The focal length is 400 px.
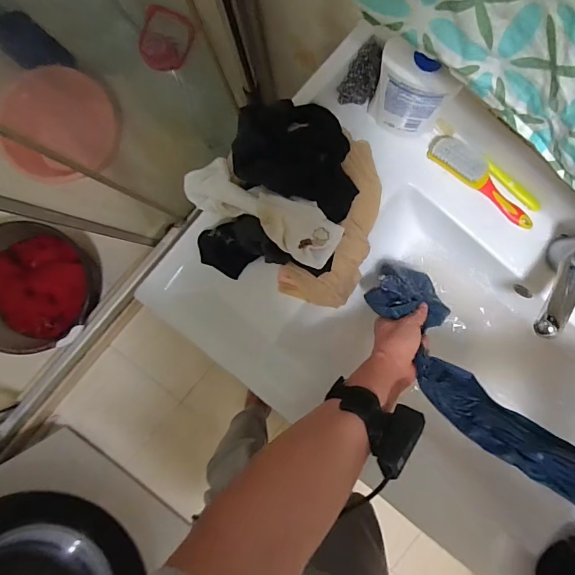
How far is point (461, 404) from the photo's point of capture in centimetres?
47.7

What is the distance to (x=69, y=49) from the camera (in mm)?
1158

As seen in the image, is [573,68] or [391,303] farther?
[391,303]

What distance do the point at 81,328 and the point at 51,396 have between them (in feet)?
0.841

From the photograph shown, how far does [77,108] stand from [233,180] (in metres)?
1.014

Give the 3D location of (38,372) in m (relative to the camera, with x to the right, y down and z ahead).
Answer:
(-0.706, 0.244, 1.286)

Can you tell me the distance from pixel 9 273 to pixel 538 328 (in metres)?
1.394

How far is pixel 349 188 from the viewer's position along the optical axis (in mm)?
519

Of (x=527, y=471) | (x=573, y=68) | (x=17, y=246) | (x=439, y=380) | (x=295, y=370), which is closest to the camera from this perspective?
(x=573, y=68)

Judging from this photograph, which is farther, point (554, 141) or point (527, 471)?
point (527, 471)

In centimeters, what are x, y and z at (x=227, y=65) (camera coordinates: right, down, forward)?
(-12.8, -50.5, 93.6)

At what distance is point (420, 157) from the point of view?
0.531 metres

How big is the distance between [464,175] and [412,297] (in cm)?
17.6

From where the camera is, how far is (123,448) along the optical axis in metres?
1.420

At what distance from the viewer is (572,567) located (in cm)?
48.9

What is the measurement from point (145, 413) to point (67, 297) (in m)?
0.448

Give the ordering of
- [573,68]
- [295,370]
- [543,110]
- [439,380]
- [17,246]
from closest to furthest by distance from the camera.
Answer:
[573,68], [543,110], [439,380], [295,370], [17,246]

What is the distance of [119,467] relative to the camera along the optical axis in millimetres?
1396

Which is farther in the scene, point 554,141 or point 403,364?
point 403,364

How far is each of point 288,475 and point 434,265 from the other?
43.2 cm

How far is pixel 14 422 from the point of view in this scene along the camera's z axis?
1329mm

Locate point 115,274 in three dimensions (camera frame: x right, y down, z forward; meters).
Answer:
(-0.535, -0.042, 1.384)

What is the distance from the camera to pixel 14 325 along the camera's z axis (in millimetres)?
1334
